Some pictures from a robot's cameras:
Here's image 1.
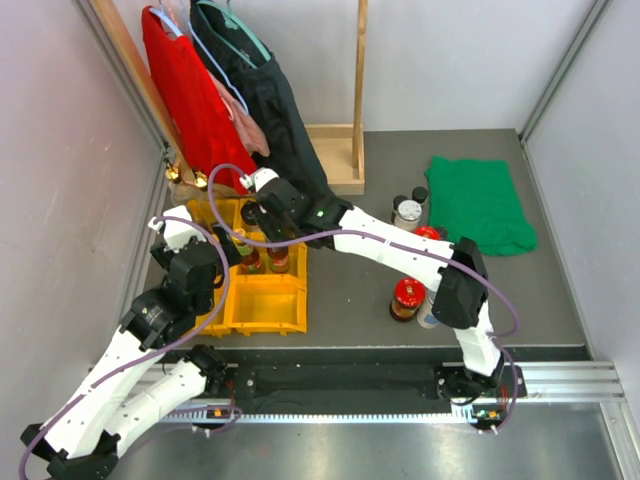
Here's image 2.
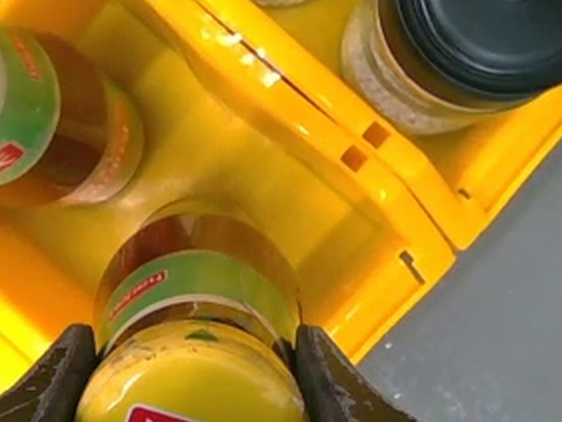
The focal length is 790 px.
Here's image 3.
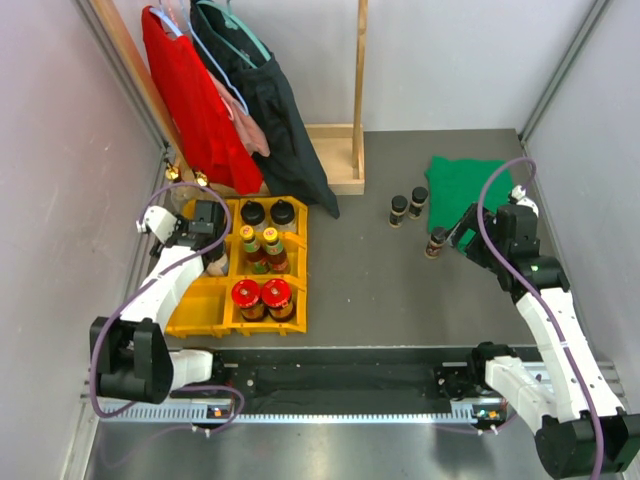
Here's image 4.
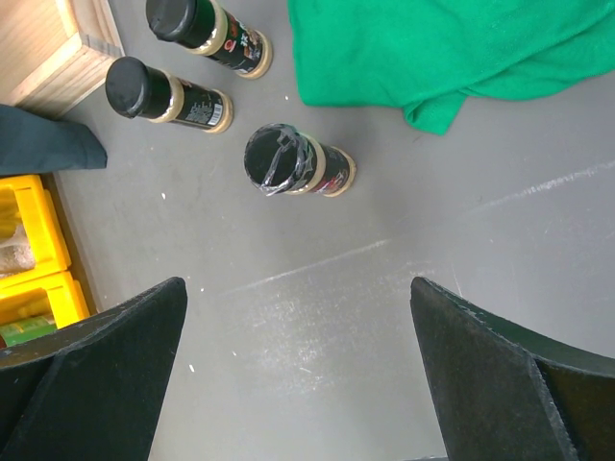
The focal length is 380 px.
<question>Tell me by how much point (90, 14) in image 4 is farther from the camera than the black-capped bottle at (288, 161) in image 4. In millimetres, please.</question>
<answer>159 mm</answer>
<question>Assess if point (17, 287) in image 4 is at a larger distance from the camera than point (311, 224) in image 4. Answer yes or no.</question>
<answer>yes</answer>
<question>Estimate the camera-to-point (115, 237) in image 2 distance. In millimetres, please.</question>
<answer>319 mm</answer>
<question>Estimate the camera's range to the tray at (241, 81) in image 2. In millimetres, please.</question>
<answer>246 mm</answer>
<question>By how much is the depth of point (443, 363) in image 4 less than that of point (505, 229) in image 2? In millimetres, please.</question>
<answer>215 mm</answer>
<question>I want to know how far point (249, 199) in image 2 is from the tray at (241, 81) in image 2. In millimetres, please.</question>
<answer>83 mm</answer>
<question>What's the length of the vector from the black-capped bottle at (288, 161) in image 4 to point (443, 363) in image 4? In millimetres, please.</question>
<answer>139 mm</answer>
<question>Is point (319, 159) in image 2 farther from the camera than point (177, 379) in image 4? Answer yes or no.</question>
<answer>no</answer>
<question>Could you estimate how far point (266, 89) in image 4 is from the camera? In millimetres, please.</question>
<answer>334 mm</answer>
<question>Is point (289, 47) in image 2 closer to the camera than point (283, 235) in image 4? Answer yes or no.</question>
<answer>yes</answer>
